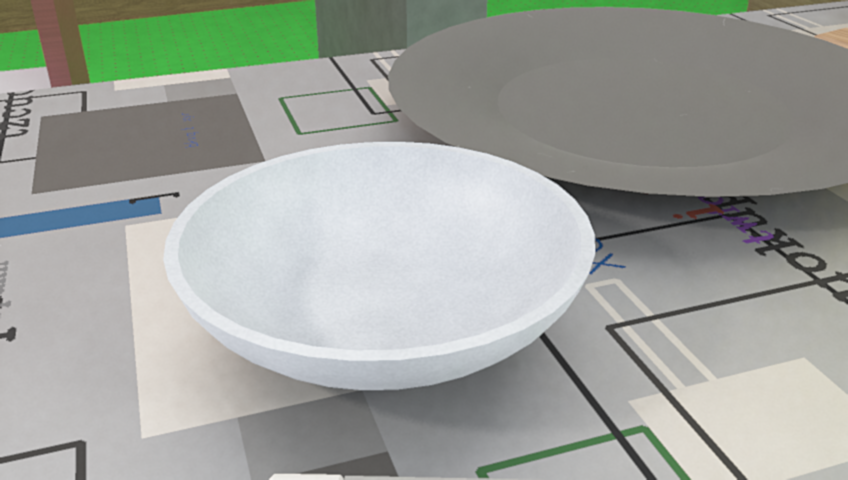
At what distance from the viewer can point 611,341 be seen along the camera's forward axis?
0.20 m

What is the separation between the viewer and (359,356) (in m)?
0.15

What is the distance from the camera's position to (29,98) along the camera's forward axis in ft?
1.09

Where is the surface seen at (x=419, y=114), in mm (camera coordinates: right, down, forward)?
(-1, -41, 279)

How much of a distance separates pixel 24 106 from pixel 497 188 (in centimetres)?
20.2

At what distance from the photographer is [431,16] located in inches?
65.24

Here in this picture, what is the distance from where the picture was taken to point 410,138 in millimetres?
298

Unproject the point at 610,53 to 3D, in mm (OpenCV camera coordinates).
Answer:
(79, -79, 361)

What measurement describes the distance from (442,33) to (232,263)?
0.18 metres

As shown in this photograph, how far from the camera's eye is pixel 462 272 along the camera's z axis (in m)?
0.22

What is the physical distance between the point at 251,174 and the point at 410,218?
4.4 cm

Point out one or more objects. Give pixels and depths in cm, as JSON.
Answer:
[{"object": "bowl", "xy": [379, 262], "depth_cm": 22.0}]

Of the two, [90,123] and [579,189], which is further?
[90,123]

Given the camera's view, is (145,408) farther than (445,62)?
No

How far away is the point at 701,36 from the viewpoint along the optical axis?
363 mm

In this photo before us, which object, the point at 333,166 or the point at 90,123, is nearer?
the point at 333,166

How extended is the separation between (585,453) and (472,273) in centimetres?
6.2

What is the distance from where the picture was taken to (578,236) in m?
0.19
